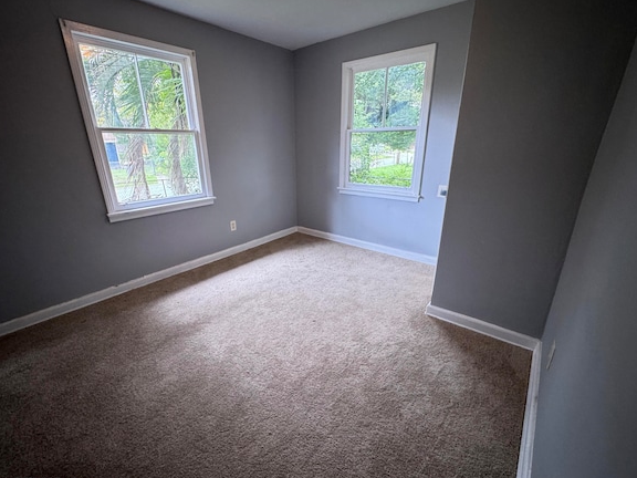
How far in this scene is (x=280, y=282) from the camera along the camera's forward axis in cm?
281

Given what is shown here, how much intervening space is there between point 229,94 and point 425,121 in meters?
2.11

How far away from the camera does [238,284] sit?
108 inches

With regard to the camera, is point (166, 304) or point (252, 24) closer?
point (166, 304)

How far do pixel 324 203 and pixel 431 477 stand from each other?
321 centimetres

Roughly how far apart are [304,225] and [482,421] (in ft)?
10.8

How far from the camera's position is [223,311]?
7.58ft

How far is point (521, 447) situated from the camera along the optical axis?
1.30 metres

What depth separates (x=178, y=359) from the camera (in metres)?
1.78

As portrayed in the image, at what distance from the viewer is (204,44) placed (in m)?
2.80

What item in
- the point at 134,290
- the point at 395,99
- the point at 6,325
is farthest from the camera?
the point at 395,99

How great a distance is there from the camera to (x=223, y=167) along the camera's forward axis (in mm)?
3222

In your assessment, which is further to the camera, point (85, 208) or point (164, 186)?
point (164, 186)

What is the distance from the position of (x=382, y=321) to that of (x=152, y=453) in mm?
1620

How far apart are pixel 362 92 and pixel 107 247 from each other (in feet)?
10.2

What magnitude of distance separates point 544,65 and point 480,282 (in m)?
1.31

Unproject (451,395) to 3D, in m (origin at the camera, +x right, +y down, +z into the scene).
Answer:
(0.73, 0.87, 1.57)

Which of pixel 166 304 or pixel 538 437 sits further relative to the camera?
pixel 166 304

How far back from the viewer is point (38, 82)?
192 cm

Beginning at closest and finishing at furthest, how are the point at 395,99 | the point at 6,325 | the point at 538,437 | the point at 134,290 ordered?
1. the point at 538,437
2. the point at 6,325
3. the point at 134,290
4. the point at 395,99

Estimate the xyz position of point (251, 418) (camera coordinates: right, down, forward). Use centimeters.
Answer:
(-34, 91, 140)

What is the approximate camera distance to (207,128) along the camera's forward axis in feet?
9.75

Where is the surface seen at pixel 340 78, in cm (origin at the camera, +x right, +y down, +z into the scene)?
(24, -190, 341)
